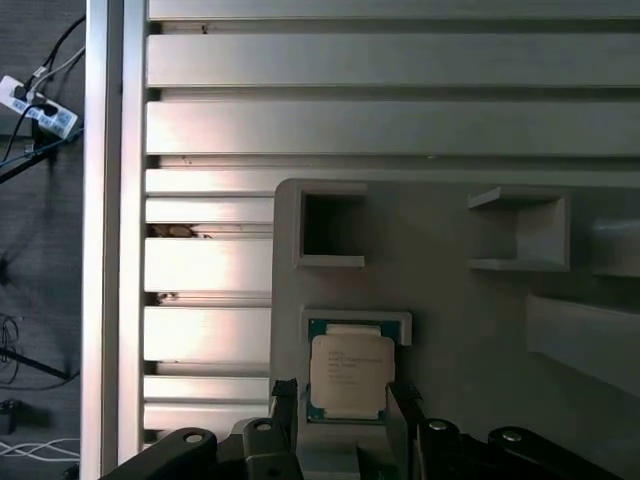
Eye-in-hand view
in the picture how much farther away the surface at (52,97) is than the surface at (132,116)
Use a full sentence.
The additional distance from the camera to the surface at (52,97), beyond the surface at (132,116), is 0.840 meters.
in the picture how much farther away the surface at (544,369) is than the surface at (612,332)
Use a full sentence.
The additional distance from the camera to the surface at (544,369), beyond the surface at (612,332), is 0.063 meters.
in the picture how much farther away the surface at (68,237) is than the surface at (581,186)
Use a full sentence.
The additional distance from the camera to the surface at (68,237), beyond the surface at (581,186), is 0.842 meters.
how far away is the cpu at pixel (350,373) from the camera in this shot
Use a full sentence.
The z-distance from the camera to the cpu at pixel (350,373) is 0.202 meters.
